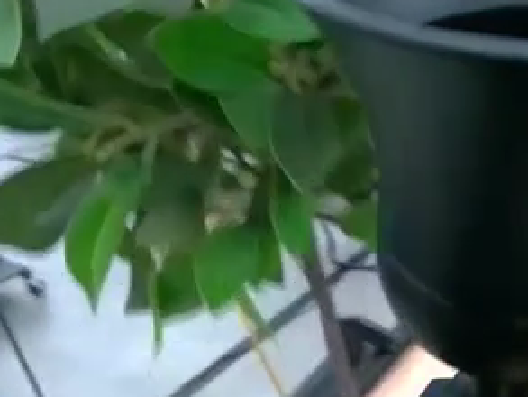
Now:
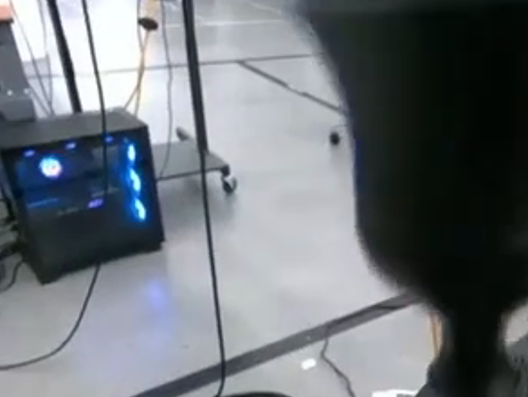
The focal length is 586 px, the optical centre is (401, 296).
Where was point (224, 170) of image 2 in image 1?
[24, 274]
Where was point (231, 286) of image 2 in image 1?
[66, 387]
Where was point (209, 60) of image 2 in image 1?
out of view
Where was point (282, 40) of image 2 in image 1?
hidden
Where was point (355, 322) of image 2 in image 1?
[206, 379]
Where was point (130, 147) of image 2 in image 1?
out of view
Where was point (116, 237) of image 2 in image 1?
out of view
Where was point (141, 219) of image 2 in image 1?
out of view
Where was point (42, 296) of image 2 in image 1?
out of view
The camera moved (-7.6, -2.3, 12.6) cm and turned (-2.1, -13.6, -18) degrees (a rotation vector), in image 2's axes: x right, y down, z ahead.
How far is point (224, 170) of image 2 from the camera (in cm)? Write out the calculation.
Same point in image 1: (24, 274)
Lens distortion: small
Corrected for the turn = (24, 274) rotated by (2.1, 13.6, 18) degrees = (219, 173)
Shift in x = 219 - 224 = -5 px, too small to triangulate
Estimated depth ≈ 274.0 cm
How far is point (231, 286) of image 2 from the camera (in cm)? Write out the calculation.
Same point in image 1: (66, 387)
Lens distortion: small
Corrected for the turn = (66, 387) rotated by (2.1, 13.6, 18) degrees = (223, 281)
Shift in x = 223 - 231 = -8 px, too small to triangulate
Estimated depth ≈ 211.1 cm
